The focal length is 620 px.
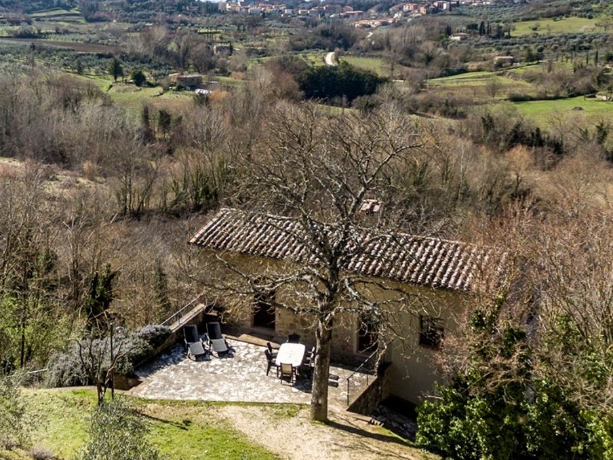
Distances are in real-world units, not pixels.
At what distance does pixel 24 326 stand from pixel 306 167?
1222 cm

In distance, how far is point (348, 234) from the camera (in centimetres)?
1491

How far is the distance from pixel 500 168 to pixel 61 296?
28.5m

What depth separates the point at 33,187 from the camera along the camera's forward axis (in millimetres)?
26018

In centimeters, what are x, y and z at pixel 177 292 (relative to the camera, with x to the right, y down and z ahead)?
(-584, 280, 2718)

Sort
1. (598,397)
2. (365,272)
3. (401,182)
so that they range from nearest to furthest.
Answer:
(598,397) < (365,272) < (401,182)

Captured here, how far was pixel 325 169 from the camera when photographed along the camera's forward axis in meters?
15.2

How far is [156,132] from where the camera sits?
2095 inches

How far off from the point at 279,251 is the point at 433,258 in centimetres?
493

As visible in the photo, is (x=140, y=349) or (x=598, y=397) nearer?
(x=598, y=397)

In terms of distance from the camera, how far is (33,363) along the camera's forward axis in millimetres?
20524

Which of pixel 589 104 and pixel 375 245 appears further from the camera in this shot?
pixel 589 104

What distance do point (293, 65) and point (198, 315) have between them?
49.6 metres

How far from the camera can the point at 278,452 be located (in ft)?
46.1

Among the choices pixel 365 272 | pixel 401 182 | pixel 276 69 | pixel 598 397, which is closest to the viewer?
pixel 598 397

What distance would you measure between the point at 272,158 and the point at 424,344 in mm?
8342

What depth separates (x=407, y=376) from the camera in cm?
2087

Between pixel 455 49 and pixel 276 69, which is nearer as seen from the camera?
pixel 276 69

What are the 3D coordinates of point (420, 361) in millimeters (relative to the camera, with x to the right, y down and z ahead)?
(3337, 4084, 20700)

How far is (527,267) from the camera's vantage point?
18.2 meters

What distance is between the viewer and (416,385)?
20.9m

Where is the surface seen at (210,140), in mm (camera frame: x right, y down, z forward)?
(-7161, -6575, 44734)

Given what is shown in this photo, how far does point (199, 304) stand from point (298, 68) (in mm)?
46647
